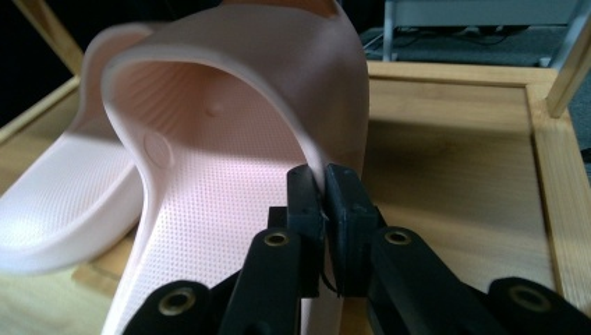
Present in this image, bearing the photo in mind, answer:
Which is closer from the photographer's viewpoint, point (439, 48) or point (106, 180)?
point (106, 180)

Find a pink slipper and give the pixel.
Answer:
(230, 154)

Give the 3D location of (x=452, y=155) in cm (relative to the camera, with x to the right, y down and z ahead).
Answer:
(9.8, -0.7, 18.7)

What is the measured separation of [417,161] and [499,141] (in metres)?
0.05

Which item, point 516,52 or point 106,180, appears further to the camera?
point 516,52

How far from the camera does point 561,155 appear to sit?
0.565ft

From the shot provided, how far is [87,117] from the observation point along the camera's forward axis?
0.22 metres

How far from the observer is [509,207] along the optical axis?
6.23 inches

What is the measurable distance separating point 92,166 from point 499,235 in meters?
0.23

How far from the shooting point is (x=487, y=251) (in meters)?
0.14

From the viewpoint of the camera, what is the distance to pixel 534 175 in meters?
0.17

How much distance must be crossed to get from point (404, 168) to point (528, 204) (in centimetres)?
6.5

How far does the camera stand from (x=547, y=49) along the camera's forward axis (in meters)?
1.38

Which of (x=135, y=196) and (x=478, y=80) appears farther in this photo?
(x=478, y=80)

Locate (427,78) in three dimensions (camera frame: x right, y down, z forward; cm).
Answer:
(10.5, -7.0, 24.0)

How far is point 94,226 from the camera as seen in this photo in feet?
0.52

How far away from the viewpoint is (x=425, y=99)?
22.6cm

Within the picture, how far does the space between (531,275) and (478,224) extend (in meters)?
0.03
